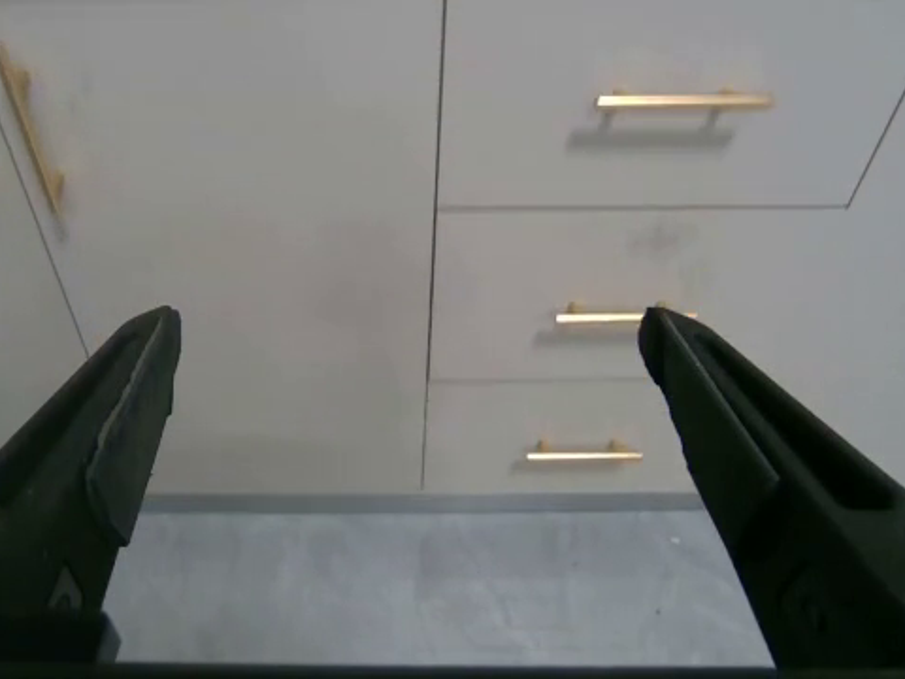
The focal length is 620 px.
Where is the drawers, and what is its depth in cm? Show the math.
Pixel: (655, 161)
Edges: (445, 102), (894, 102)
Apparent size = 894 - 445 = 449 px
Physical size ≈ 37.7 cm
Depth = focal length · physical size / apparent size = 620 · 37.7 / 449 = 52.1 cm
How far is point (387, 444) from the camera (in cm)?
74.6
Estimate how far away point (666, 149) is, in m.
0.53
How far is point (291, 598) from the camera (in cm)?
80.4
